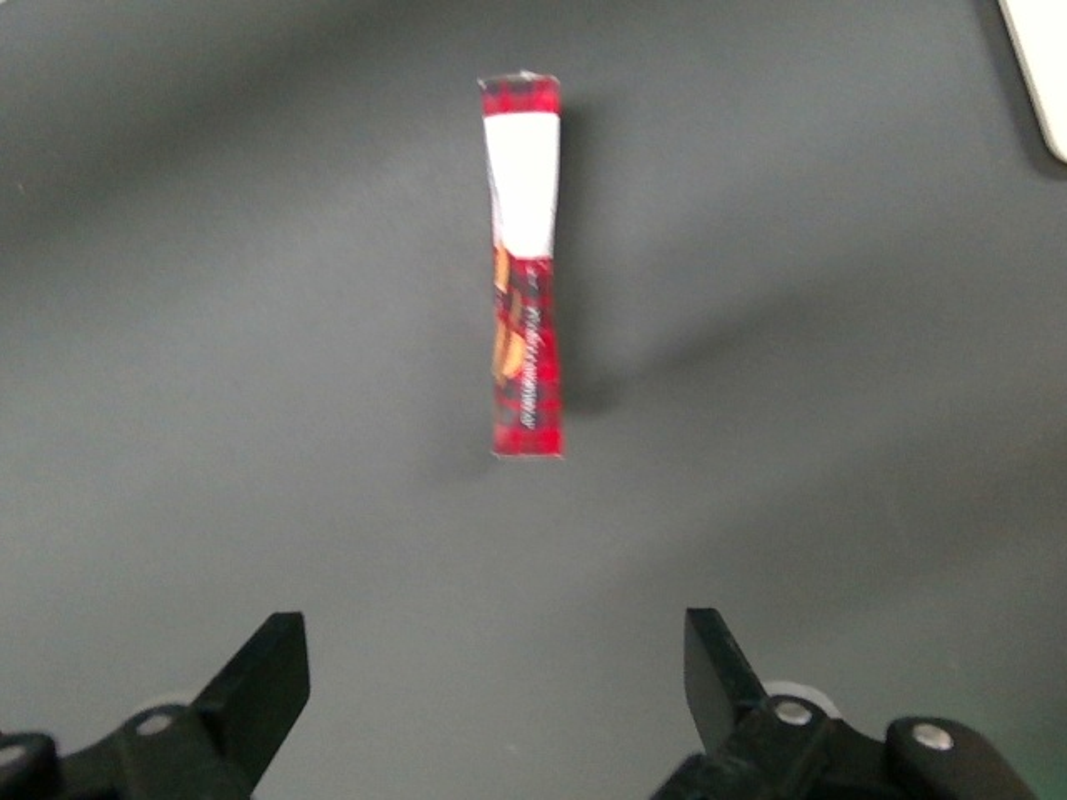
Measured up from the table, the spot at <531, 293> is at 0.11 meters.
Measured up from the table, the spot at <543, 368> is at 0.11 meters.
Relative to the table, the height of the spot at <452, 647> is 0.00 meters.
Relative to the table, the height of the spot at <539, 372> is 0.11 meters.
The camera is 0.47 meters above the table.
